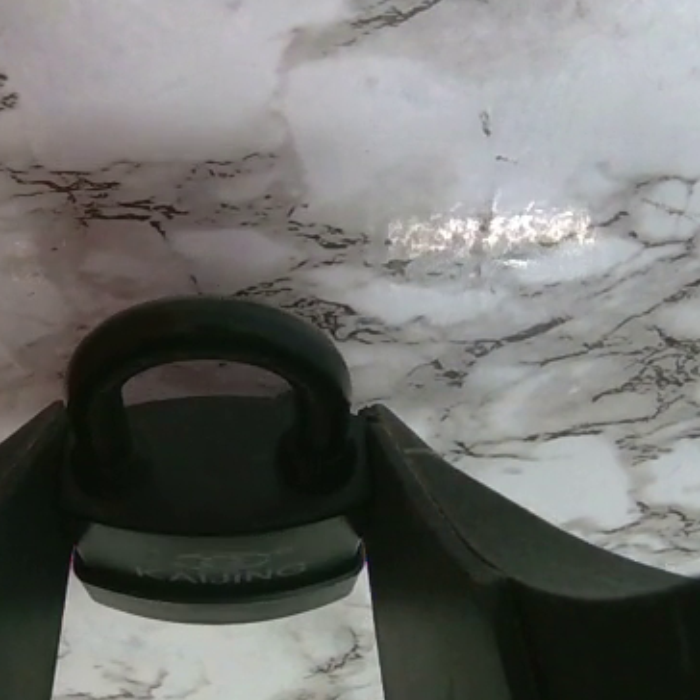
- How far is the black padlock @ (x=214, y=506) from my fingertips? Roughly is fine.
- I'd put it at 1 inch.
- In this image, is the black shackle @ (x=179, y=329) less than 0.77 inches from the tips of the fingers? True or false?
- false
